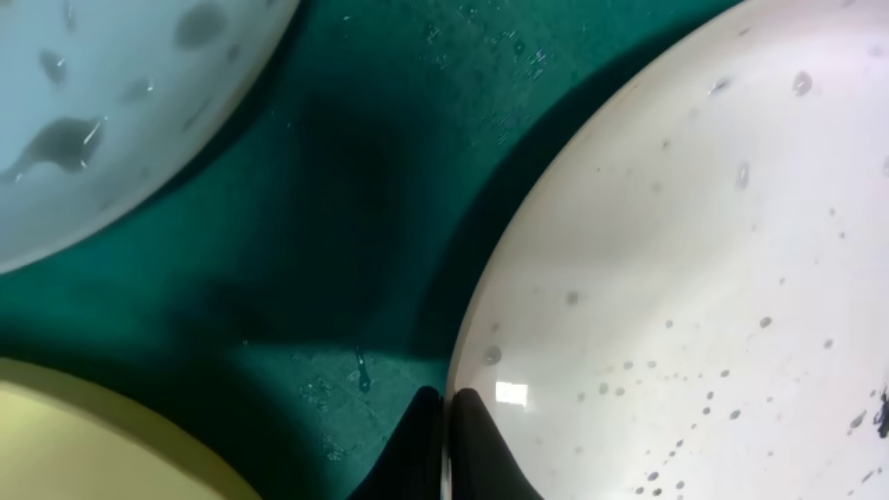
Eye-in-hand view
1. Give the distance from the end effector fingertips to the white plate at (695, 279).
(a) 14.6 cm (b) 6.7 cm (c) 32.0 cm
b
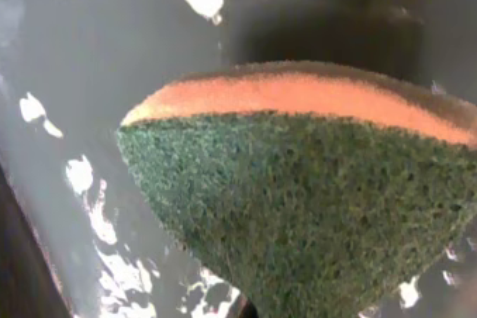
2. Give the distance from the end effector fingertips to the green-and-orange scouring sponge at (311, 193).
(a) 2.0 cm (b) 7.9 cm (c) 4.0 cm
c
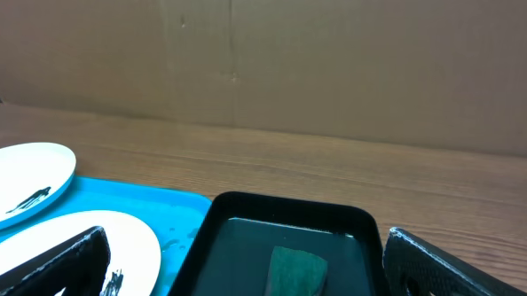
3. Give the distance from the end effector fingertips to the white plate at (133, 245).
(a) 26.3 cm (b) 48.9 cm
a
